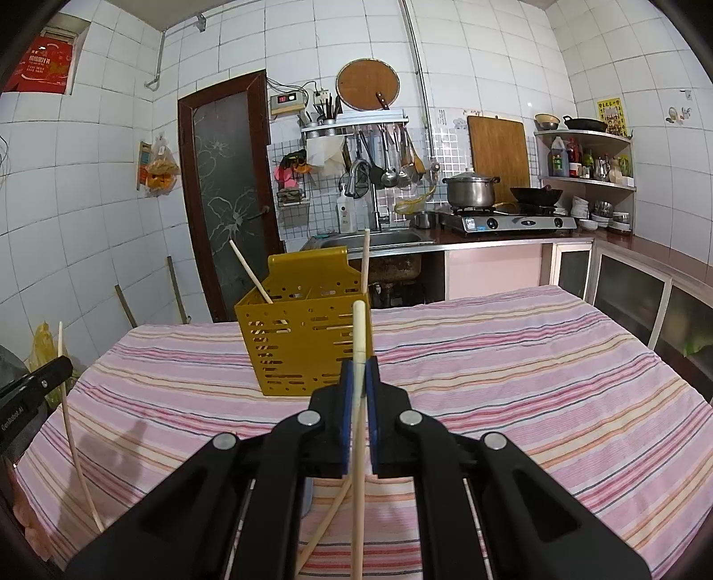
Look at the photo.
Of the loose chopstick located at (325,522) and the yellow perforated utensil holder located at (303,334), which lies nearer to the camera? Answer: loose chopstick
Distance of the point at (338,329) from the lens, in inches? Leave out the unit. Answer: 11.5
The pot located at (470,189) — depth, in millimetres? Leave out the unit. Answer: 1133
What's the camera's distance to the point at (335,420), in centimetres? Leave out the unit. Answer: 7.8
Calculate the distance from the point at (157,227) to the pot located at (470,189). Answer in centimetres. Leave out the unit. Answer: 191.2
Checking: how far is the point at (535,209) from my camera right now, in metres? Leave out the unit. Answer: 1.176
